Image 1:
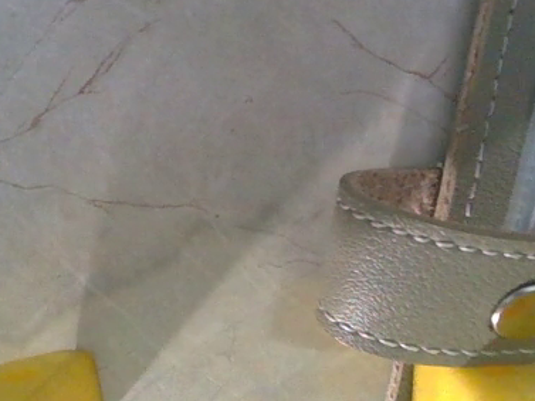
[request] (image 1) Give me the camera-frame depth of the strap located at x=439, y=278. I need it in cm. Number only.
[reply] 6.9
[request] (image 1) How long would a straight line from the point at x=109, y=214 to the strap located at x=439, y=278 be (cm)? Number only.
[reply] 4.6
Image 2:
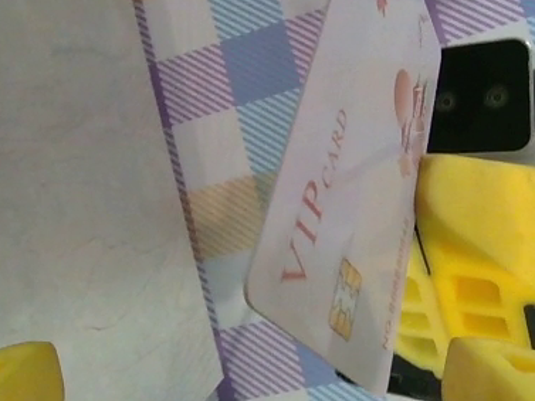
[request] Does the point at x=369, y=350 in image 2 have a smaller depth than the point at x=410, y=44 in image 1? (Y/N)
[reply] N
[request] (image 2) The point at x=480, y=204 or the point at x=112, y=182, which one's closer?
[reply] point at x=480, y=204
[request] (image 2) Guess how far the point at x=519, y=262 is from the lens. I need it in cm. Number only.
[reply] 12.2
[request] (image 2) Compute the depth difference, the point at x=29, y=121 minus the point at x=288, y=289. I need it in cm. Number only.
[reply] 31.0
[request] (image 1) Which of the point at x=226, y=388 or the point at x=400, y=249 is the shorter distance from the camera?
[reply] point at x=400, y=249
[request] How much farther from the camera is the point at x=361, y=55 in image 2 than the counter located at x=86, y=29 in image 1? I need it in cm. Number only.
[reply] 2.6
